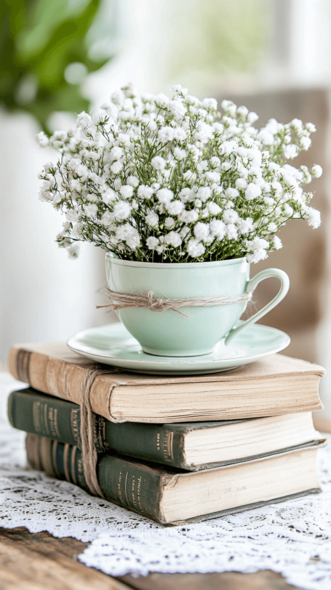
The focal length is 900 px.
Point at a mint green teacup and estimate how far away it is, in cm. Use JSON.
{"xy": [183, 287], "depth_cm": 58.9}
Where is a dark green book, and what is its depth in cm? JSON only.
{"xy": [161, 437], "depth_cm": 57.3}
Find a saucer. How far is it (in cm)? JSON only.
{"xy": [141, 361], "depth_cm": 58.3}
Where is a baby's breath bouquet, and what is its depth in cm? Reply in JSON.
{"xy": [176, 179], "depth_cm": 58.1}
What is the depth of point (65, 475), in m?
0.658
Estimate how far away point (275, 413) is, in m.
0.604
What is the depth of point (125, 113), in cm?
60.0
